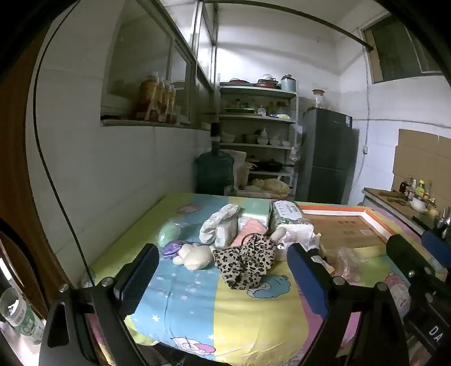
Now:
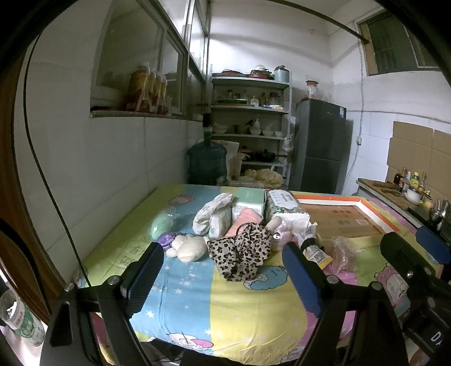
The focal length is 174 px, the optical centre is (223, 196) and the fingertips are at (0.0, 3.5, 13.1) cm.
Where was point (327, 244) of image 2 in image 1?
[330, 255]
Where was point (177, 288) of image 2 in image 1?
[182, 294]
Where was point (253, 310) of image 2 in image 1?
[256, 317]
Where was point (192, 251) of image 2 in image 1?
[198, 260]
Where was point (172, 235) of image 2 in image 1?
[179, 243]
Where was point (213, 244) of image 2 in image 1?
[218, 254]
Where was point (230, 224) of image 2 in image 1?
[235, 234]
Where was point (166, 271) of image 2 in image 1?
[172, 278]
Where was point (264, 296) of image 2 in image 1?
[267, 303]
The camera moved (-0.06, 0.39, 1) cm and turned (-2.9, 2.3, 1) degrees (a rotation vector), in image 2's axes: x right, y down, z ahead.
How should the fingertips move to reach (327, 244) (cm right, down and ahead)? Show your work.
Match in image 1: (330, 255)
Lens distortion: too large to triangulate
Estimated depth ~ 27.4 cm
Right of the camera ~ 19.4 cm
Down from the camera ~ 9.0 cm
Offset = (right, down, depth) - fingertips = (19.4, 9.0, 27.4) - (0.0, 3.5, 13.1) = (19.4, 5.5, 14.3) cm
Between the fingers? no
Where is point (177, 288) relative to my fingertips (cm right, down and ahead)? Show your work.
Match in image 1: (182, 294)
Lens distortion: too large to triangulate
Estimated depth ~ 22.3 cm
Right of the camera ~ -6.9 cm
Down from the camera ~ 13.6 cm
Offset = (right, down, depth) - fingertips = (-6.9, 13.6, 22.3) - (0.0, 3.5, 13.1) = (-6.9, 10.1, 9.2) cm
Between the fingers? no
